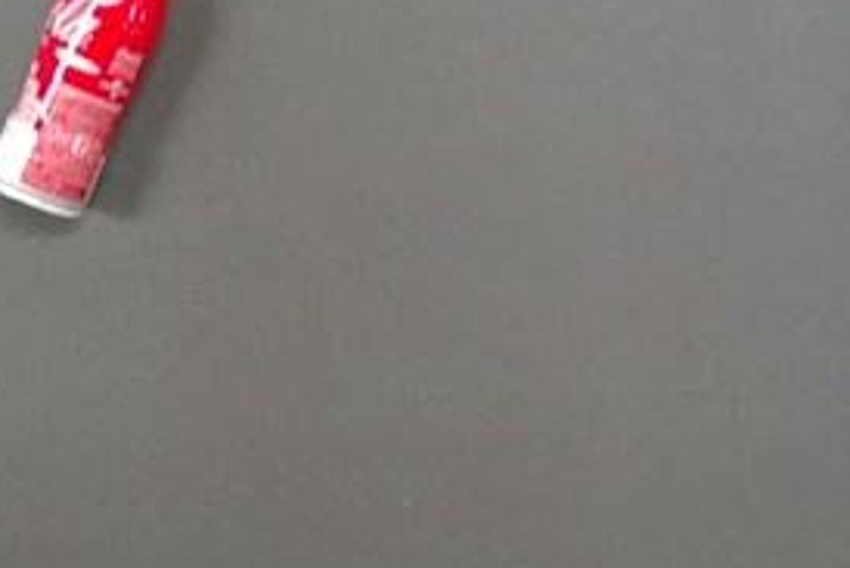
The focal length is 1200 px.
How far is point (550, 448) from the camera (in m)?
0.684
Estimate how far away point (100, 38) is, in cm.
58.7
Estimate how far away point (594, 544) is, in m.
0.695
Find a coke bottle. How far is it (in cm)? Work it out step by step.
Location: (107, 17)
Opposite edges: (54, 9), (151, 52)
Apparent size = √((151 − 54)² + (52 − 9)²) = 106 px
True size ≈ 5.0 cm
Distance from the camera = focal length × true size / apparent size = 1200 × 5.0 / 106 = 56.6 cm
